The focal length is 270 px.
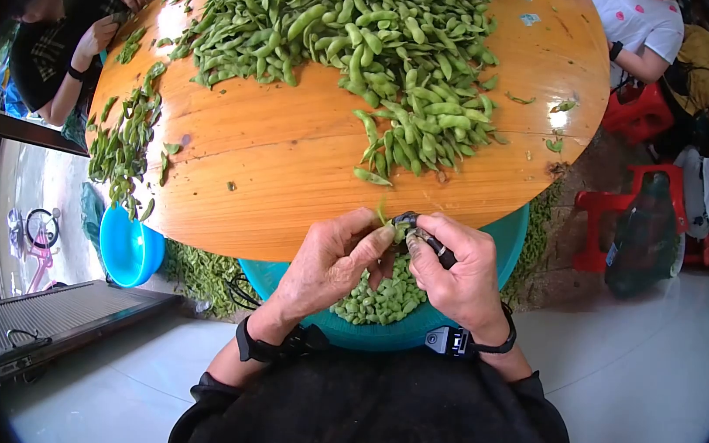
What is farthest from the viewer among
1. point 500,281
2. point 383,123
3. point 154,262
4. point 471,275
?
point 154,262

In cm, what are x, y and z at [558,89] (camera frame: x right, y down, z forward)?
(29.6, -19.2, 26.9)

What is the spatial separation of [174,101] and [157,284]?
3.818 ft

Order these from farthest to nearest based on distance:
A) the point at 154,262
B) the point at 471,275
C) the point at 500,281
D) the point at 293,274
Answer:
the point at 154,262 → the point at 500,281 → the point at 293,274 → the point at 471,275

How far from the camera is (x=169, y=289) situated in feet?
3.489

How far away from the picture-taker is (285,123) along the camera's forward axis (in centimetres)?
29.2

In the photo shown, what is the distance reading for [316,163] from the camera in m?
0.291

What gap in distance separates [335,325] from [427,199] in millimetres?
204

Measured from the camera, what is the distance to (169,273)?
1.064 m

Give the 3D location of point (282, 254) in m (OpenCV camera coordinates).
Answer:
(-0.082, 0.038, 0.296)

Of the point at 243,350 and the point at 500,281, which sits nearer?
the point at 243,350

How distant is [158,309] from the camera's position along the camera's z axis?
103.5cm

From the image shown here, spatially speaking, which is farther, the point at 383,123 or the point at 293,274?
the point at 383,123

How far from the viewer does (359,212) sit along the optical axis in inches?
9.57

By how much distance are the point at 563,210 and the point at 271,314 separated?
1.366 m

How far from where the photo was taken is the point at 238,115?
11.65 inches

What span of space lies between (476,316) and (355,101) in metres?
0.257

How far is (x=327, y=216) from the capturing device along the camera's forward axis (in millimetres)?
293

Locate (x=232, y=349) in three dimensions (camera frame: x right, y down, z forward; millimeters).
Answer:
(-147, 152, 269)

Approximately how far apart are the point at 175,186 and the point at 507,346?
0.447m

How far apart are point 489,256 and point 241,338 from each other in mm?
256

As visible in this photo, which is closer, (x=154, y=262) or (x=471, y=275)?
(x=471, y=275)

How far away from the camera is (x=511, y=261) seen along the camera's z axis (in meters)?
0.316
